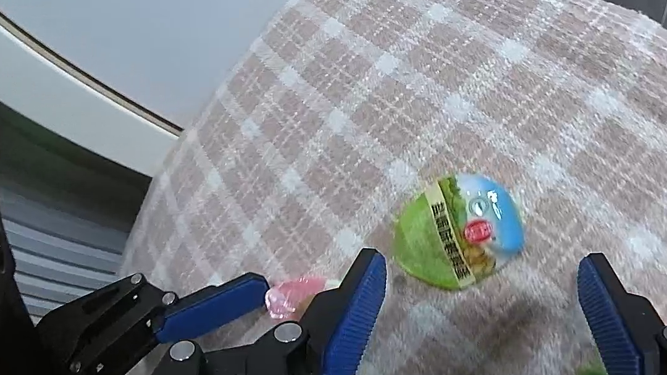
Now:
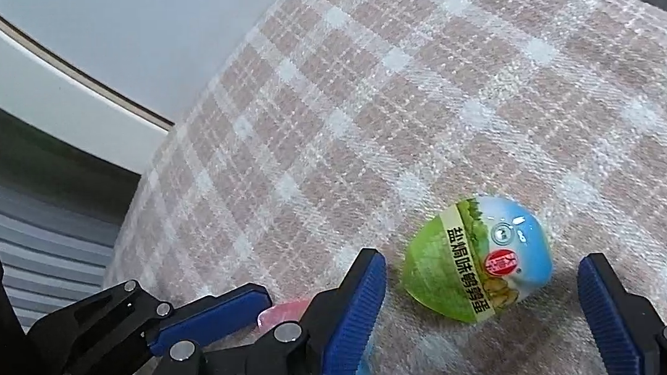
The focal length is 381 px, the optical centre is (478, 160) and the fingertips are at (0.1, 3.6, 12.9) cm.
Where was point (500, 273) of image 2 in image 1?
[477, 241]
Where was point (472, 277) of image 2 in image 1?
[453, 246]
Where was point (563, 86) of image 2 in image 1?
[533, 80]
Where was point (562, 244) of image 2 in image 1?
[535, 217]
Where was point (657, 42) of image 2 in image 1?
[618, 37]
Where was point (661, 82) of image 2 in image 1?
[621, 72]
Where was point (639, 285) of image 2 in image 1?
[606, 253]
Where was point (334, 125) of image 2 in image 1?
[333, 123]
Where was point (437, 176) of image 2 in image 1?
[424, 162]
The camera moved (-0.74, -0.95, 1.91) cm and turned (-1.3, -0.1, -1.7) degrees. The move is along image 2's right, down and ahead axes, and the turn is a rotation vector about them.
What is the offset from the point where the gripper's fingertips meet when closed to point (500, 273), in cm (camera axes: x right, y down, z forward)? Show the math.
In image 1: (477, 241)
Lens distortion: small
Corrected for the turn = (477, 241) rotated by (1.3, 0.1, 1.7) degrees = (475, 232)
Disparity in y = 232 - 273 = -41 px
Pixels from centre = 232 - 160 = 72 px
Depth = (focal length * move down - pixels from centre * move ahead) / disparity = (381 * (-0.95) - 72 * 1.91) / (-41) = (-361.95 - 137.52) / (-41) = -499.47 / (-41) = 12.2 cm
Right of the camera = (x - centre x) * depth / focal length = (500 - 478) * 12.2 / 381 = 0.7 cm
Down from the camera = (y - centre y) * depth / focal length = (273 - 160) * 12.2 / 381 = 3.6 cm
From the fingertips = (right, down, depth) - fingertips = (0.7, 3.6, 12.2) - (0.1, 3.6, 12.9) = (0.6, 0.0, -0.7) cm
Between the fingers? yes
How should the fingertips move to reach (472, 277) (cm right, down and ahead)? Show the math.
In image 1: (453, 246)
Lens distortion: small
Corrected for the turn = (453, 246) rotated by (1.3, 0.1, 1.7) degrees = (451, 236)
Disparity in y = 236 - 277 = -41 px
Pixels from centre = 236 - 160 = 76 px
Depth = (focal length * move down - pixels from centre * move ahead) / disparity = (381 * (-0.95) - 76 * 1.91) / (-41) = (-361.95 - 145.16) / (-41) = -507.11 / (-41) = 12.4 cm
Right of the camera = (x - centre x) * depth / focal length = (472 - 478) * 12.4 / 381 = -0.2 cm
Down from the camera = (y - centre y) * depth / focal length = (277 - 160) * 12.4 / 381 = 3.8 cm
From the fingertips = (right, down, depth) - fingertips = (-0.2, 3.8, 12.4) - (0.1, 3.6, 12.9) = (-0.3, 0.2, -0.5) cm
Between the fingers? yes
